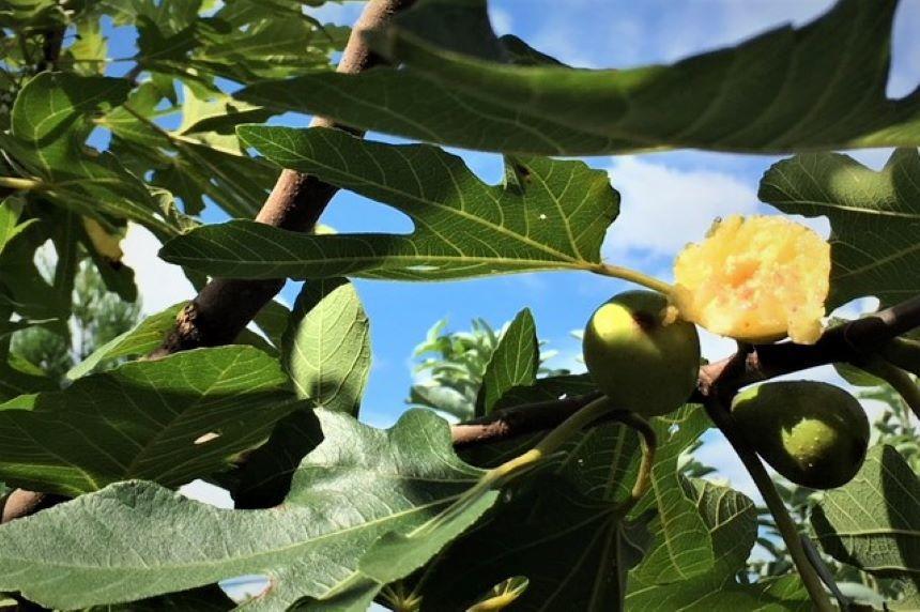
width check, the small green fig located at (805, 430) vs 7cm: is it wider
No
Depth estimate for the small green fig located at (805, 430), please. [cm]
50.5cm
